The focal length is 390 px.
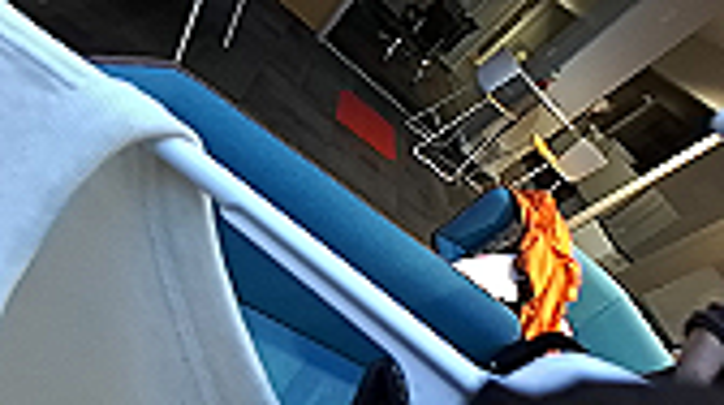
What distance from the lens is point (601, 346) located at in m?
1.69

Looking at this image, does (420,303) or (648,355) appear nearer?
(420,303)

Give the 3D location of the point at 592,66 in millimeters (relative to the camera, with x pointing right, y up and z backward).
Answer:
(1903, 1185, -3102)

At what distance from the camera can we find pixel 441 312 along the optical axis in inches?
34.68

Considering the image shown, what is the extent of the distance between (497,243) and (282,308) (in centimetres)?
103.8

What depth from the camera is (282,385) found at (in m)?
0.80

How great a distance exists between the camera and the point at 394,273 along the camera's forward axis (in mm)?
825

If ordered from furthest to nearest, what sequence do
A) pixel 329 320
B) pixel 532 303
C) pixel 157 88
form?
pixel 532 303 > pixel 329 320 > pixel 157 88

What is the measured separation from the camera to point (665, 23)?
2.89 meters

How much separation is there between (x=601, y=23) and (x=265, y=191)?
130.21 inches

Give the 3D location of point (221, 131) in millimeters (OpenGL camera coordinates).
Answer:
(-238, 144, -680)

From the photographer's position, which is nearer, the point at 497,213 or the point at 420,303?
the point at 420,303

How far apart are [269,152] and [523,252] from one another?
115.1 centimetres

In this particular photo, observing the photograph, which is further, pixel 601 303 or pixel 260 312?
pixel 601 303

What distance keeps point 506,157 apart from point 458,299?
3.03 m

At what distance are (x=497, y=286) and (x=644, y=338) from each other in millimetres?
734

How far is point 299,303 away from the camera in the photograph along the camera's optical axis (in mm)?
855

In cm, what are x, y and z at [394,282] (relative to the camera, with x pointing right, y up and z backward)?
(8.1, -14.9, -83.3)

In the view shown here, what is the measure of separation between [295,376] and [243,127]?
53.1 cm

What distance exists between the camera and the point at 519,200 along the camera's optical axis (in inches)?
63.27

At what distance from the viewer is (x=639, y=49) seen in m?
3.03

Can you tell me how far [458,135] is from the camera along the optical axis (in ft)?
12.04

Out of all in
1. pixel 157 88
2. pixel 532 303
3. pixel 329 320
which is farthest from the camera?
pixel 532 303
